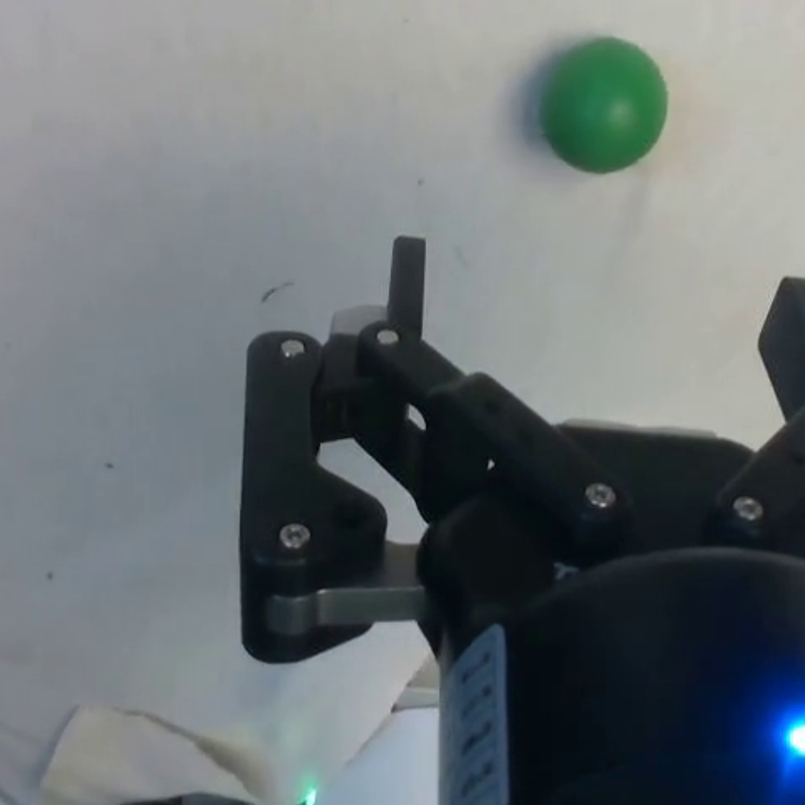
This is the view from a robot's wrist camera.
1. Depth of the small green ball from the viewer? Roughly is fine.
~33 cm
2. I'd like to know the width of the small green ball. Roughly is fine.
~4 cm
